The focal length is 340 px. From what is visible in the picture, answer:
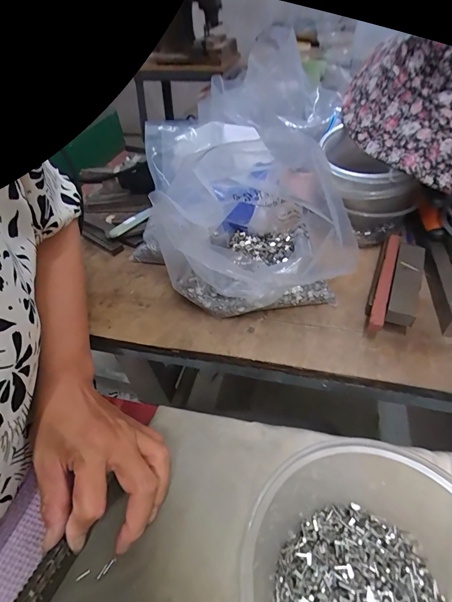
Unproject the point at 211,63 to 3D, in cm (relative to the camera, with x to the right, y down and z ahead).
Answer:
(-5.7, -91.5, 130.3)

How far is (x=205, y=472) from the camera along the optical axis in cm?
27.1

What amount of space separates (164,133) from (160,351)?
25.6 cm

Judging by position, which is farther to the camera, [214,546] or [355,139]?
[355,139]

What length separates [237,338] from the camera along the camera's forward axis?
0.332 metres

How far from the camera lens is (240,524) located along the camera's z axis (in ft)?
0.780

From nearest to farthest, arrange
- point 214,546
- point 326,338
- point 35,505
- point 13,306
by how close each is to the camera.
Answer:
point 13,306
point 214,546
point 35,505
point 326,338

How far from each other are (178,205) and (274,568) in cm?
34.8

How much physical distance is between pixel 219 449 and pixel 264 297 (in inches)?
5.80

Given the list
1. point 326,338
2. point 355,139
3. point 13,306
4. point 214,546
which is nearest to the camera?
point 13,306

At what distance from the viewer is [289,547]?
0.233 metres

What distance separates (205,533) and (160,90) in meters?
1.875

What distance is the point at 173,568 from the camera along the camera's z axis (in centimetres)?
22.7

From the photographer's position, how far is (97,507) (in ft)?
0.714

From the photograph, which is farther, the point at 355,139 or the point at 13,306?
the point at 355,139

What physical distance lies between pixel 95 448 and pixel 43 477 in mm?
49

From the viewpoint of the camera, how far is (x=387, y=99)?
34.1 centimetres

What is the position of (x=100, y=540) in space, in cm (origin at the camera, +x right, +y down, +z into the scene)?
(-9.0, 17.2, 24.3)

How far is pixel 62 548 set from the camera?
0.753 ft

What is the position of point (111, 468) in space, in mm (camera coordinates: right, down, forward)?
(-82, 120, 242)

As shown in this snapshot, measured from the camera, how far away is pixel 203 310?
14.13 inches

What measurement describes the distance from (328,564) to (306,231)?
280 millimetres
